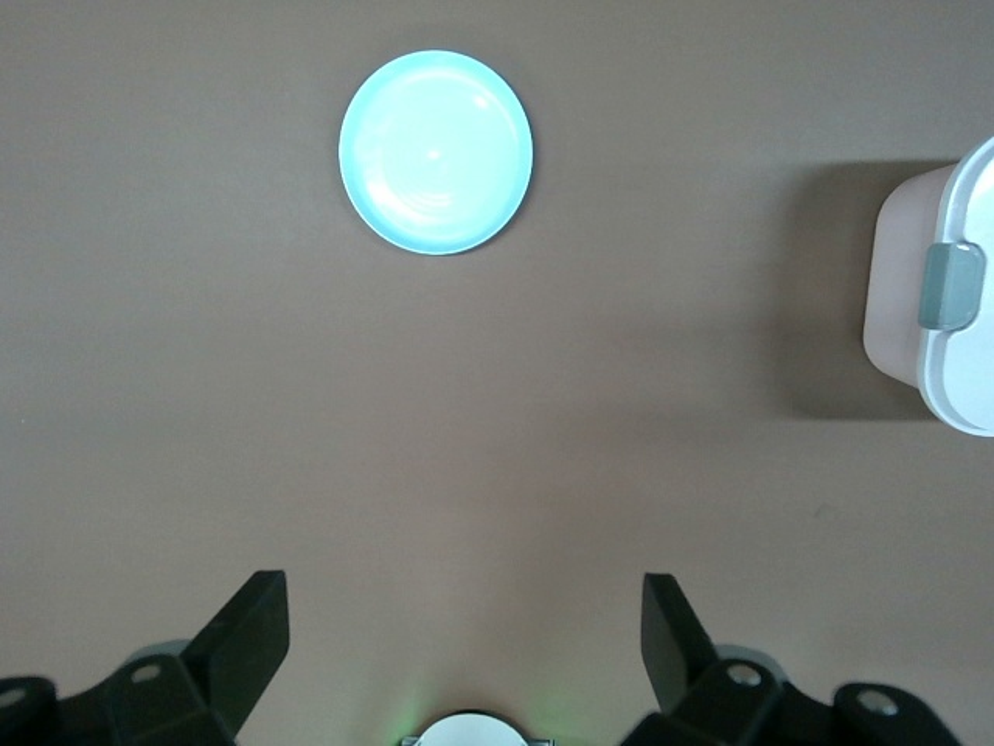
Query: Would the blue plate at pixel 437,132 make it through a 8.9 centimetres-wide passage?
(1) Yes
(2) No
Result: (2) No
